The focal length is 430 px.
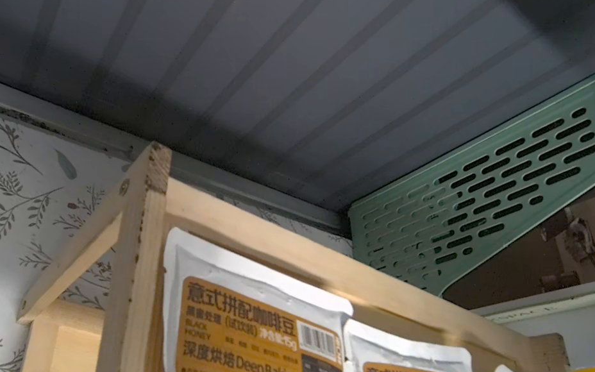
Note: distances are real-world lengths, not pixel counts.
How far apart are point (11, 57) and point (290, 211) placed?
347mm

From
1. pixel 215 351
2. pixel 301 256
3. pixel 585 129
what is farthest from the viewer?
pixel 585 129

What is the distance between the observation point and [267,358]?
0.495ft

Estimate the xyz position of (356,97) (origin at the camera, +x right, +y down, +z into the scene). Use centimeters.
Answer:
(4.8, -7.6, 45.8)

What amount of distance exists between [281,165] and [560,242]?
0.27 metres

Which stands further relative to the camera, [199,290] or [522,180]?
[522,180]

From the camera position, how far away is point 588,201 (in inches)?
17.62

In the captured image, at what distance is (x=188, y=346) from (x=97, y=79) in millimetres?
333

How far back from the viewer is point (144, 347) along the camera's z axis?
0.386 ft

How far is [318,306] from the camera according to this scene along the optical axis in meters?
0.19

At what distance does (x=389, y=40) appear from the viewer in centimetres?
40.5

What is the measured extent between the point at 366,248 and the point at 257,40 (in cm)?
30.4

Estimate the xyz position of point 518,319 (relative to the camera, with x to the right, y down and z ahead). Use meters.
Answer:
(0.204, 0.125, 0.474)

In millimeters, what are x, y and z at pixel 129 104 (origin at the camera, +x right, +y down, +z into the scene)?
(-168, -78, 421)

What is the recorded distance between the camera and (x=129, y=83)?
40.0 centimetres

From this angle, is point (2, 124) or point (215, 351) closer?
point (215, 351)

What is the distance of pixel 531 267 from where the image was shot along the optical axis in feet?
1.50

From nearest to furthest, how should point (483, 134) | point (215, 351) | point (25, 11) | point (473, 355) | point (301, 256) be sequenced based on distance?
1. point (215, 351)
2. point (301, 256)
3. point (473, 355)
4. point (25, 11)
5. point (483, 134)

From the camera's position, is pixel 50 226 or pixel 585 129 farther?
pixel 585 129

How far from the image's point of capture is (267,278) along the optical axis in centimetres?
17.2

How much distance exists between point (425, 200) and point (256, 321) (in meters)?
0.43

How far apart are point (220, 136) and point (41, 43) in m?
0.20

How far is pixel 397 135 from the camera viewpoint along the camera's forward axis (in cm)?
51.6
